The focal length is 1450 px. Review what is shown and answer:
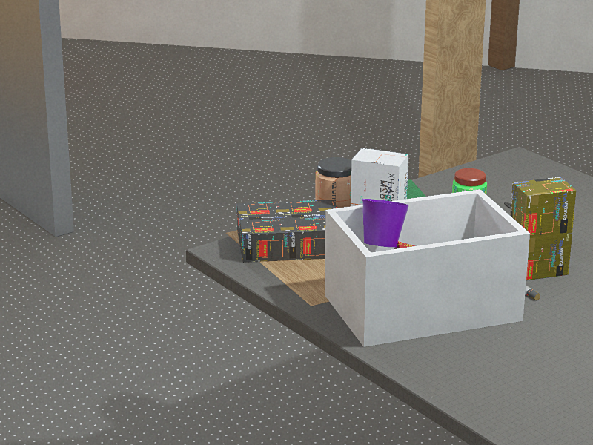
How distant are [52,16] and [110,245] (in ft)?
2.380

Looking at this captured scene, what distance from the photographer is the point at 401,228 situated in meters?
2.539

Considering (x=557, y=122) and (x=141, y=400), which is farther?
(x=557, y=122)

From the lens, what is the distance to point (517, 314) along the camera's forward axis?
8.340 feet

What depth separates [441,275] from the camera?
245.8cm

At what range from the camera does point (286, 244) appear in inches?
108.35

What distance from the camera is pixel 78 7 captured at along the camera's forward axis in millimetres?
6332

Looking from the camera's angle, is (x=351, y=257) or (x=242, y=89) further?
(x=242, y=89)

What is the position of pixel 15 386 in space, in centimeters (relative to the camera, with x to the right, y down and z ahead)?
(-71.9, 41.9, 371.4)

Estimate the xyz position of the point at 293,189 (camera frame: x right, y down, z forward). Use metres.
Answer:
(-0.011, -0.111, 4.879)

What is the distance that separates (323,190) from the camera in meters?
2.886

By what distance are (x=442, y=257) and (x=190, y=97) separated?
3373 millimetres

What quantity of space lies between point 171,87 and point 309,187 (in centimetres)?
115.0

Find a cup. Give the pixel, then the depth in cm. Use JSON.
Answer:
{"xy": [383, 222], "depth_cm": 251.4}

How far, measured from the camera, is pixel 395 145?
206.58 inches

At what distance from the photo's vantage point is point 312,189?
4880mm

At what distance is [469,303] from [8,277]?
211.5 centimetres
